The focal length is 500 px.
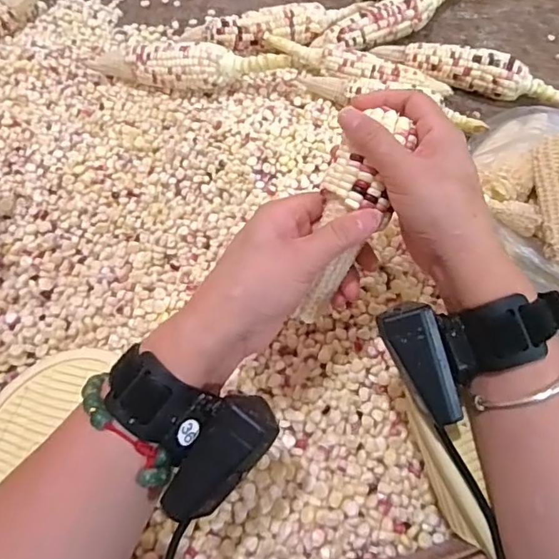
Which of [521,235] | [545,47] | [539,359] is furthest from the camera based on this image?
[545,47]

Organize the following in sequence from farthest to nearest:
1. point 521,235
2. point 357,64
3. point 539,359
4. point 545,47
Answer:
point 545,47
point 357,64
point 521,235
point 539,359

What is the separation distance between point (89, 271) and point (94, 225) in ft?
0.164

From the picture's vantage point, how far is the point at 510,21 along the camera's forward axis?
0.614 meters

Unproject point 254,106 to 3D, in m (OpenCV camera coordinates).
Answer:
(-0.027, -0.198, 0.552)

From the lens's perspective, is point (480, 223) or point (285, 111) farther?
point (285, 111)

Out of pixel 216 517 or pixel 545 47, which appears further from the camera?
pixel 545 47

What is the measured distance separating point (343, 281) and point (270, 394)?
12.5cm

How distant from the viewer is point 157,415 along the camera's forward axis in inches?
11.63

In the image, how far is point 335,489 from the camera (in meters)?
0.394

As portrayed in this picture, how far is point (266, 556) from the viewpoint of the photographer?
38.6 centimetres

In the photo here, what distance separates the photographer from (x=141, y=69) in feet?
1.783

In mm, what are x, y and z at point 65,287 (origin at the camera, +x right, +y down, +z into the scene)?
(-187, 2, 475)

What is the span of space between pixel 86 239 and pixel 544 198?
1.334 feet

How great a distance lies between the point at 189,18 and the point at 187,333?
510mm

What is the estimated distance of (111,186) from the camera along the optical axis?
1.694ft

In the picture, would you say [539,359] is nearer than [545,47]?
Yes

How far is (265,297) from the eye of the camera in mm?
301

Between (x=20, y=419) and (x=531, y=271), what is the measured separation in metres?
0.380

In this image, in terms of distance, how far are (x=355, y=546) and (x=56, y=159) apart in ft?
1.473

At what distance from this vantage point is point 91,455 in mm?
296

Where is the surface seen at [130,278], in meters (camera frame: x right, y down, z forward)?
(-0.130, -0.005, 0.468)

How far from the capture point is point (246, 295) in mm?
297
